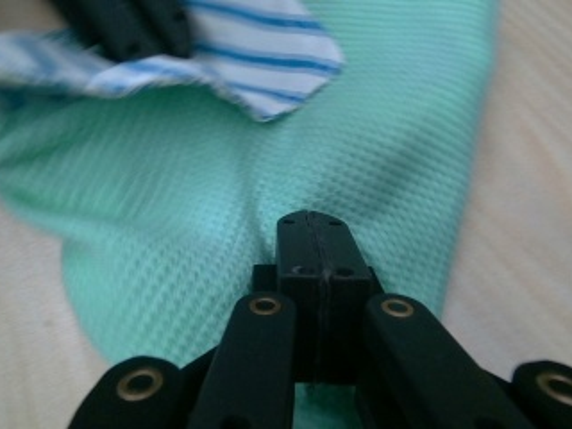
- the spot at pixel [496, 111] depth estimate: 14 cm
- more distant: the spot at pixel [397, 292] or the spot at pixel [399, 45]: The spot at pixel [399, 45]
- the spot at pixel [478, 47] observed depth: 12 cm
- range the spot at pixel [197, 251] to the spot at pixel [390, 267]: 4 cm
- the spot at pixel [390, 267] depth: 9 cm
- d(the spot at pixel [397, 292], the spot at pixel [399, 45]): 8 cm
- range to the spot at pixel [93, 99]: 10 cm
